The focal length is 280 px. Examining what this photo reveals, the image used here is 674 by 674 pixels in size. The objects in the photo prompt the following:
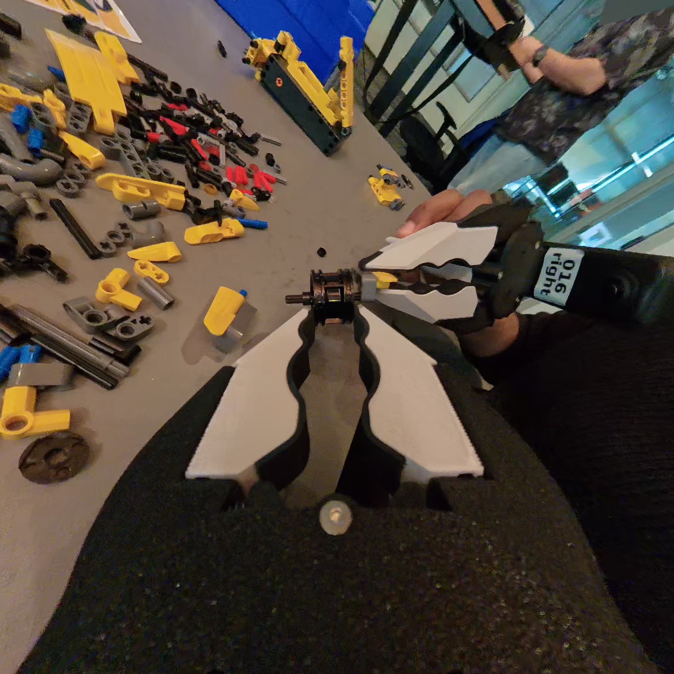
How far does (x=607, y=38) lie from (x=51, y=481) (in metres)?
1.870

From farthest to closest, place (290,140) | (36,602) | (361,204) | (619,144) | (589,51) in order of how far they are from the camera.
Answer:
(619,144)
(589,51)
(361,204)
(290,140)
(36,602)

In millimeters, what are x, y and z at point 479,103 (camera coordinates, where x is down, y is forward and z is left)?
(-4107, 4979, -2506)

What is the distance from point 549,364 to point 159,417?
316mm

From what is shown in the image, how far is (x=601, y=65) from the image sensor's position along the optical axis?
107.3cm

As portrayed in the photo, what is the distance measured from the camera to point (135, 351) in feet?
0.386

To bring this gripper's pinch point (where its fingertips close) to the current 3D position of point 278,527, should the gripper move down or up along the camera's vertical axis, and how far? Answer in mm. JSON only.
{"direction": "down", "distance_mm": 48}

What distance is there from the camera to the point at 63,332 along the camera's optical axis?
107mm

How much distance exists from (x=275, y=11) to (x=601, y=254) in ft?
1.441

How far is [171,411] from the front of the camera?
12.2 cm

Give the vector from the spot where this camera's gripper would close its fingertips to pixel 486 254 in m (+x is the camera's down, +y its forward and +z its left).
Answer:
(-0.042, 0.042, -0.102)

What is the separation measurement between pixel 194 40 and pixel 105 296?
1.016 ft

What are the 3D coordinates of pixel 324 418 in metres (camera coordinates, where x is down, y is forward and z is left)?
(0.049, 0.169, 0.008)

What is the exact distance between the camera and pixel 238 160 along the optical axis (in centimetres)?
22.2

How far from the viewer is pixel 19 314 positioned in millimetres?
102

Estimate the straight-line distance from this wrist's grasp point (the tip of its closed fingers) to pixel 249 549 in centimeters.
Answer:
11.7

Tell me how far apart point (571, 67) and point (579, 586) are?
1755mm

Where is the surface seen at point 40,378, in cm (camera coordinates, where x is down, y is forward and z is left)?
(1.4, 9.6, 10.0)

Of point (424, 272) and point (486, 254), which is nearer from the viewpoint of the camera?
point (486, 254)

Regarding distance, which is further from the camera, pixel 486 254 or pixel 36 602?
pixel 486 254

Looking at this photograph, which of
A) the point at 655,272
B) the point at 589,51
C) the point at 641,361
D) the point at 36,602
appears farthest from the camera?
the point at 589,51

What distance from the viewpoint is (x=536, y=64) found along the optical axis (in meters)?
1.161

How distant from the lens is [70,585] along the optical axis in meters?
0.047

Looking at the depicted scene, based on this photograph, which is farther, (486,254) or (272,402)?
(486,254)

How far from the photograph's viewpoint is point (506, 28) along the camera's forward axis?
3.526 ft

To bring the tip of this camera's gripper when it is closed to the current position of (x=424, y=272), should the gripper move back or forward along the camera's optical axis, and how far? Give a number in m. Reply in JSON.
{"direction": "forward", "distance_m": 0.087}

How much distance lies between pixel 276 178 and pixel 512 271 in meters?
0.208
